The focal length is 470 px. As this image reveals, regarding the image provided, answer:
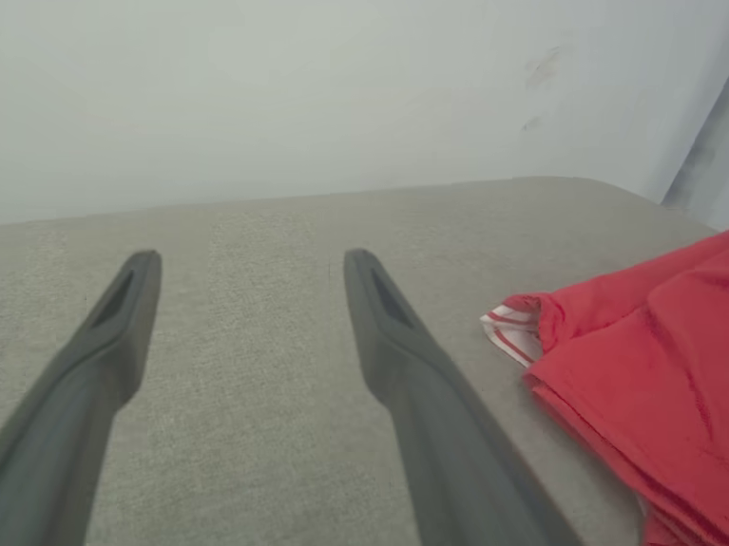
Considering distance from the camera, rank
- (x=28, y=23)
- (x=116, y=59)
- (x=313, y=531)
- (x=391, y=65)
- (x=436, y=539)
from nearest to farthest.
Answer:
(x=436, y=539) < (x=313, y=531) < (x=28, y=23) < (x=116, y=59) < (x=391, y=65)

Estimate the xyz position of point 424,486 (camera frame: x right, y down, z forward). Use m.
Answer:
(0.008, 0.030, 0.071)

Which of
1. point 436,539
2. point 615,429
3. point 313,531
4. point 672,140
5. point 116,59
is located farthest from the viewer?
point 672,140

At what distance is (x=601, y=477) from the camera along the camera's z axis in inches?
10.06

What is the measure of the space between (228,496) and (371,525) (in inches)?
2.37

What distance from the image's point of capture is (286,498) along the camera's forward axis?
0.204 m

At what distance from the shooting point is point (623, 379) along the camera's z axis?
0.281 metres

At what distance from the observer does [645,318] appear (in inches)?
12.05

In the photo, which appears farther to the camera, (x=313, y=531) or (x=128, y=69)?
(x=128, y=69)

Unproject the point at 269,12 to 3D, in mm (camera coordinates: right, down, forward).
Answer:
(-106, -302, 507)

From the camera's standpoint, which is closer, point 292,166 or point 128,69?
point 128,69

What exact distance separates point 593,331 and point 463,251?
0.427 feet

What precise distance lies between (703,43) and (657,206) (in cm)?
54.4

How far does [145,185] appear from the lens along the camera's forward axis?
53.7 centimetres

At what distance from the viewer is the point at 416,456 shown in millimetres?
74

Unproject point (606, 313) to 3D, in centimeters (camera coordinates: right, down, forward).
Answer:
(14.5, 2.4, 32.1)

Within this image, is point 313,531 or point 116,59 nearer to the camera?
point 313,531

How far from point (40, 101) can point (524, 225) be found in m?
0.513

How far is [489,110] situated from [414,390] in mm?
759

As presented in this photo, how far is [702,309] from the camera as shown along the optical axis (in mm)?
300

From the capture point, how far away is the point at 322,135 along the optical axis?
62.9 cm

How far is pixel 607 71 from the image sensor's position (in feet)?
2.782

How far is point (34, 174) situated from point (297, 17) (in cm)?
35.9
